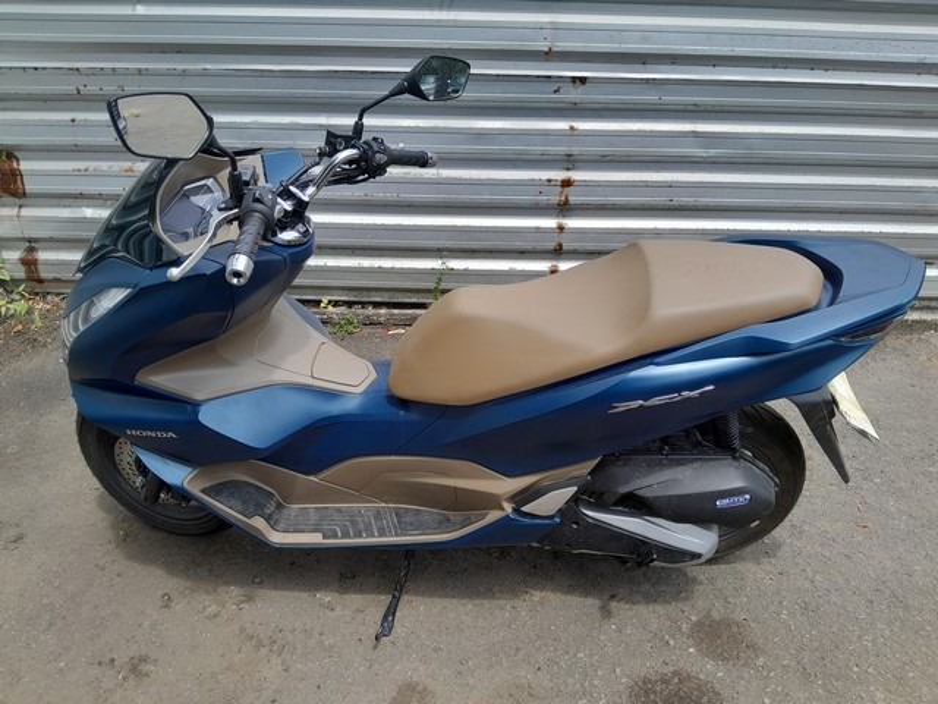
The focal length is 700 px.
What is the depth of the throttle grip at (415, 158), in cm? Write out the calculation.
Opposite edges: (388, 156), (437, 160)
True size ≈ 10.7 cm
Apparent size = sqrt((437 - 388)^2 + (160 - 156)^2) = 49 px
Distance from the camera = focal length * true size / apparent size = 700 * 10.7 / 49 = 152.9 cm
